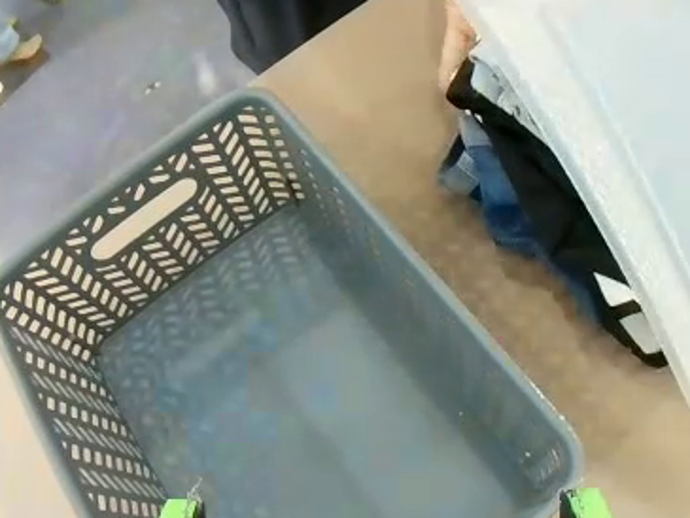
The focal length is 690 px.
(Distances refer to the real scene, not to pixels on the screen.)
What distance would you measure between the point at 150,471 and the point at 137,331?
10.9cm

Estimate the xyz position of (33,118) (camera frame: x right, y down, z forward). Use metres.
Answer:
(-0.940, -0.432, 1.892)

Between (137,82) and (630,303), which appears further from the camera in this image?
(137,82)

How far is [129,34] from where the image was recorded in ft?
6.41

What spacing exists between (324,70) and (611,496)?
1.335ft

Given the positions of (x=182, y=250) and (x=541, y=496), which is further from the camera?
(x=182, y=250)

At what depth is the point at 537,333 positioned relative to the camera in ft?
1.47

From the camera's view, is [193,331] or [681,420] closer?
[681,420]

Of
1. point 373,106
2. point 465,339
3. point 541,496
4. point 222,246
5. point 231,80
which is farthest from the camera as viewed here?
point 231,80

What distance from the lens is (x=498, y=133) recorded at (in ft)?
1.41

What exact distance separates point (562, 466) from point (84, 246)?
318 mm

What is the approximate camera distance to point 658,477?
0.39m

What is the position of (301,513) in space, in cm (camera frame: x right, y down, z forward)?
(-2.9, 16.4, 42.1)

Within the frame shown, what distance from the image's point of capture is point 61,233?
1.334ft

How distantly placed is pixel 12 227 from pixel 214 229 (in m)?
1.49

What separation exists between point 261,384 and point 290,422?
0.112 feet

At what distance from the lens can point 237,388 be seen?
46.5cm

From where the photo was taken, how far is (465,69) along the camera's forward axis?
1.427ft

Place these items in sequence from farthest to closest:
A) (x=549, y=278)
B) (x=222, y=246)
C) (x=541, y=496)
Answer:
(x=222, y=246)
(x=549, y=278)
(x=541, y=496)

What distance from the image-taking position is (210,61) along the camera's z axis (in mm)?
1831

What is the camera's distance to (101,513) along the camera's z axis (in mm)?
334

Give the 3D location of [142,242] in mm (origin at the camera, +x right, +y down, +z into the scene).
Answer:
(-139, -12, 456)

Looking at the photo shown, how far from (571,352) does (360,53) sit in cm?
31.1
